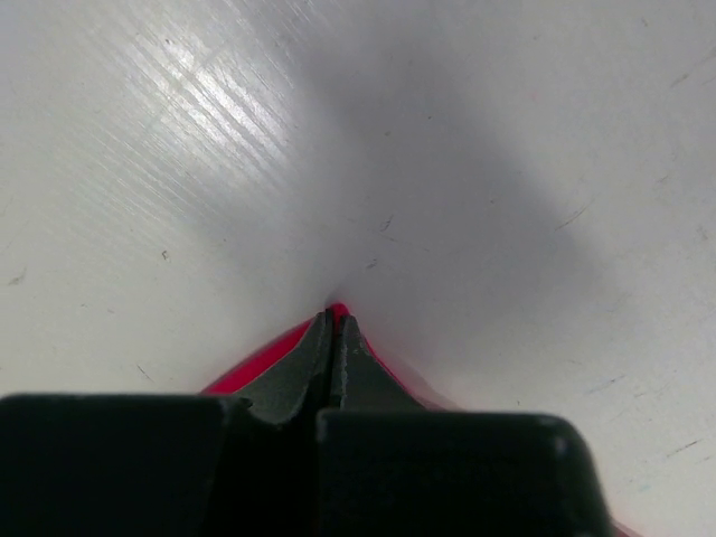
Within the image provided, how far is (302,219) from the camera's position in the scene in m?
0.133

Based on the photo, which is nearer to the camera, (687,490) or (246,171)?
(246,171)

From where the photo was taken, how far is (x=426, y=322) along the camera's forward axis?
155 millimetres

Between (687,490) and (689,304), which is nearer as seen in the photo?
(689,304)

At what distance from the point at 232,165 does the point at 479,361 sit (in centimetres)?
11.2

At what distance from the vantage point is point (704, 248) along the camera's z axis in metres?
0.140

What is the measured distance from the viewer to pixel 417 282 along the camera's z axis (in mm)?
146

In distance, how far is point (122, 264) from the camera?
14.1 cm

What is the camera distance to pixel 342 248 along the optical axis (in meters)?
0.138

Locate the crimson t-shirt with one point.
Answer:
(260, 364)

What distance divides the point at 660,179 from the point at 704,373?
0.307 feet

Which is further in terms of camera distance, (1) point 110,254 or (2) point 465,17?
(1) point 110,254

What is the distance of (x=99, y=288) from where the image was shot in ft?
0.479

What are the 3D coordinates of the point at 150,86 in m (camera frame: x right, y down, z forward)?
(-0.053, -0.048, 0.112)

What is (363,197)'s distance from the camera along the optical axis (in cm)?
12.9

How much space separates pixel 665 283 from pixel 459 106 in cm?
9.6

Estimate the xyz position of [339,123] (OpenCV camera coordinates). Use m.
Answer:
(-0.004, -0.040, 0.117)

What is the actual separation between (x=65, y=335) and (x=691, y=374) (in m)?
0.239
